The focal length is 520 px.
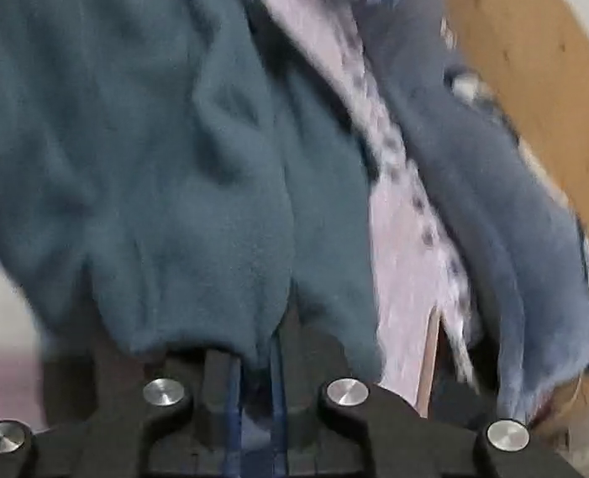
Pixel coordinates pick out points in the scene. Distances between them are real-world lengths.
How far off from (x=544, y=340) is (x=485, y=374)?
0.085 m

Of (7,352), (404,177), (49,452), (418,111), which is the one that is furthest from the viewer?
(418,111)

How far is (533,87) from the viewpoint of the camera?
0.950 metres

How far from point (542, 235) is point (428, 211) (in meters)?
0.159

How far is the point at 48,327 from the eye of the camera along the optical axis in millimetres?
146

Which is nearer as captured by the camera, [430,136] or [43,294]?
[43,294]

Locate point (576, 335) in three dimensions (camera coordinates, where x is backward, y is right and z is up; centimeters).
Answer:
(-59.6, 36.6, -13.7)

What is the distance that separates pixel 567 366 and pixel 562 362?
19mm

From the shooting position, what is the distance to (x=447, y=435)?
7.8 cm

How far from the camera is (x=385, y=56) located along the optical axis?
81.1 cm

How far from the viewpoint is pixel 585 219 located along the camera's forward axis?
0.878 m

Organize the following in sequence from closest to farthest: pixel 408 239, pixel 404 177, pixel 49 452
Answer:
pixel 49 452, pixel 408 239, pixel 404 177

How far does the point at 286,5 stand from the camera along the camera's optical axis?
1.864 ft

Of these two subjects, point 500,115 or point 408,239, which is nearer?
point 408,239

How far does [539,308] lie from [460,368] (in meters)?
0.144

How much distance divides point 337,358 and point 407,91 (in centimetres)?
74.4

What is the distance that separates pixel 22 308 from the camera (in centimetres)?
14.0

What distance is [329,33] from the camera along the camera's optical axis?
0.692 meters

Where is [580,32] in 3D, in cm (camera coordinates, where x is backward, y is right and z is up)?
(-90.9, 61.6, 40.6)

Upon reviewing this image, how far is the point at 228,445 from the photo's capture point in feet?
0.249

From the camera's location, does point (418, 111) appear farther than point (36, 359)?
Yes

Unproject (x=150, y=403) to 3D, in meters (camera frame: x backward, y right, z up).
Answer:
(-0.078, -0.022, -0.027)

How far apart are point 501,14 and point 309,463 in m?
1.147
